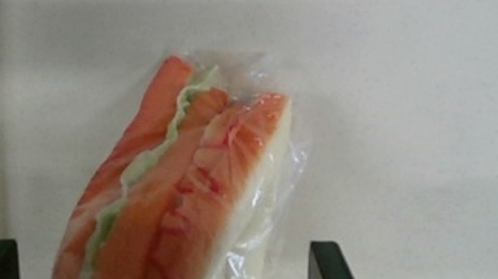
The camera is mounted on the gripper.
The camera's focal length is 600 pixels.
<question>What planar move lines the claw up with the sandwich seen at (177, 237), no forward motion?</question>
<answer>right: 0.3cm, up: 0.9cm</answer>
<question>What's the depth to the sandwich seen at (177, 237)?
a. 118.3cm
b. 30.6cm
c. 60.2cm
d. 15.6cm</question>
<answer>d. 15.6cm</answer>
